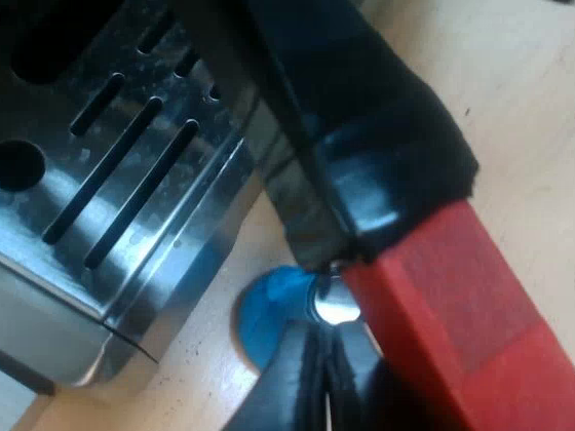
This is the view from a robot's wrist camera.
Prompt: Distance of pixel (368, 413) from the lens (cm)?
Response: Close to 8.2cm.

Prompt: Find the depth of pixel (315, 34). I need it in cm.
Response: Roughly 12.3cm.

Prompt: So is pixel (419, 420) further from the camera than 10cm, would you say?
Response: No.

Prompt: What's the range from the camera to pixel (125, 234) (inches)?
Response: Maybe 8.7in.

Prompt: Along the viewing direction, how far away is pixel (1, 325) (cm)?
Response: Depth: 20.7cm.

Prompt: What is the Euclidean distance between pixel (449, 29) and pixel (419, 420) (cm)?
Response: I'd say 31.1cm.

